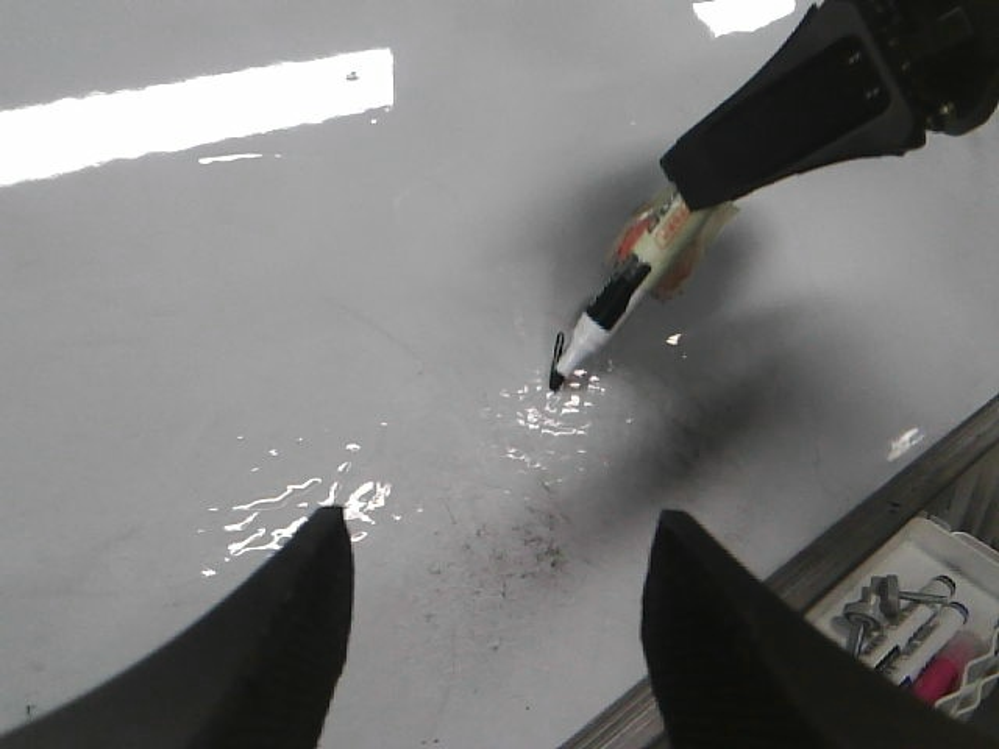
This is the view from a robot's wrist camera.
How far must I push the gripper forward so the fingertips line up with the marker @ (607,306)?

16.8cm.

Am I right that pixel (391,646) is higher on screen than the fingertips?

No.

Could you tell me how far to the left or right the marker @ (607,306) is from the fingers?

4.2cm right.

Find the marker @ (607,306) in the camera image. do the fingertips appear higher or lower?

Lower.

